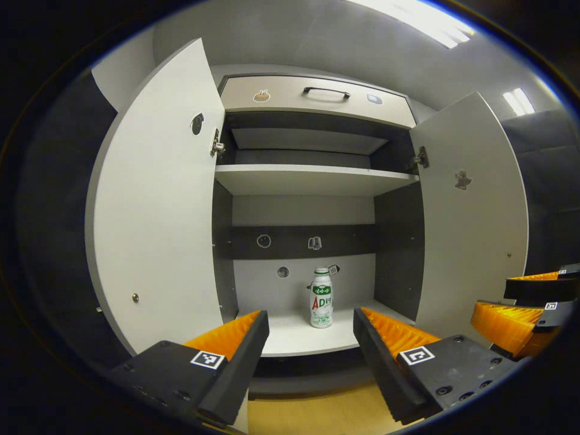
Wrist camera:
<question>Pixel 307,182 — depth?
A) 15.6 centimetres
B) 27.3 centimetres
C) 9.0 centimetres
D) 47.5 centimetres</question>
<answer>D</answer>
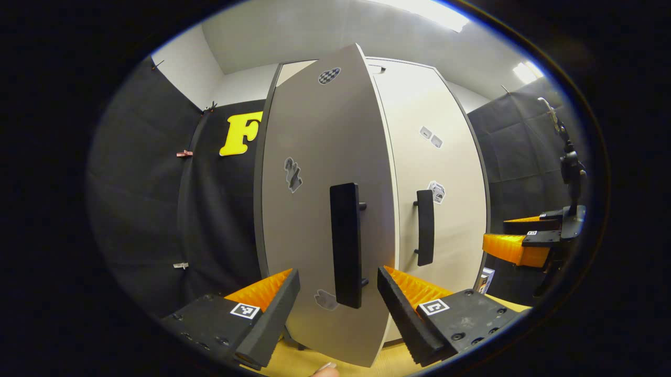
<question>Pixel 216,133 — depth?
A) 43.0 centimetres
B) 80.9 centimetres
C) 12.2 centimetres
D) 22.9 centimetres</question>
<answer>B</answer>
